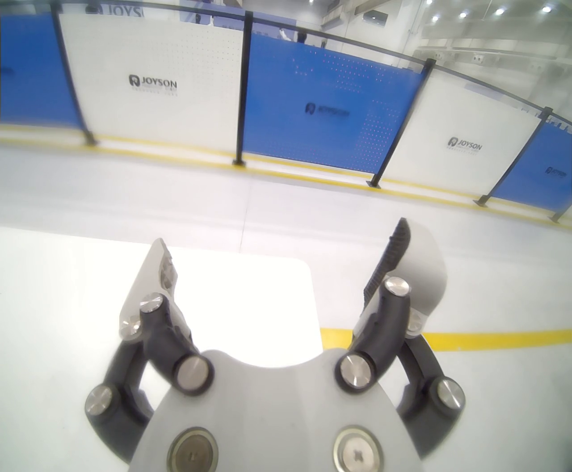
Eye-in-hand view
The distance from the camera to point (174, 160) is 191 cm.
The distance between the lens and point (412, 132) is 203 cm.
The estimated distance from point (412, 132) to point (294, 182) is 126 cm.
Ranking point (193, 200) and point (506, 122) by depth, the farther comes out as point (506, 122).
